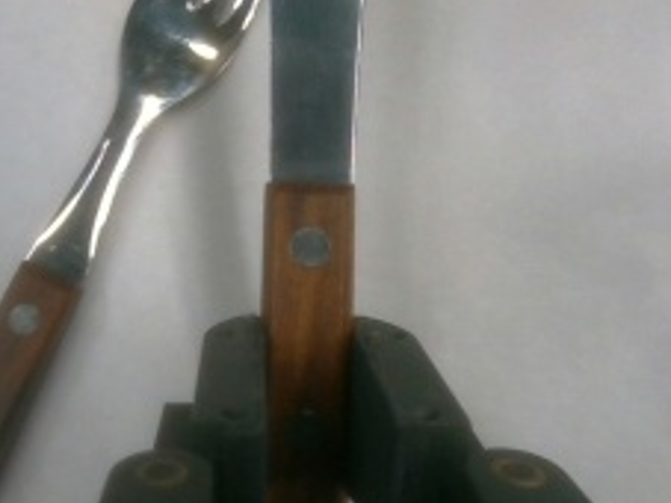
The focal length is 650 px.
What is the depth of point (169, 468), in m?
0.066
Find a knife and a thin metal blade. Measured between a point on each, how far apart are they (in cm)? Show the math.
Knife: at (297, 448), depth ~ 8.7 cm
Thin metal blade: at (297, 22), depth ~ 8.6 cm
Difference across the image ~ 5.7 cm
Depth difference = 8.7 - 8.6 = 0.1 cm
Distance = sqrt(difference across the image**2 + depth difference**2) = sqrt(5.7**2 + 0.1**2) = 5.7 cm
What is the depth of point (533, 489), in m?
0.064
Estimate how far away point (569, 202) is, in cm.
14.7
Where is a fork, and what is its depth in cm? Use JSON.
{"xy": [193, 7], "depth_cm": 14.1}
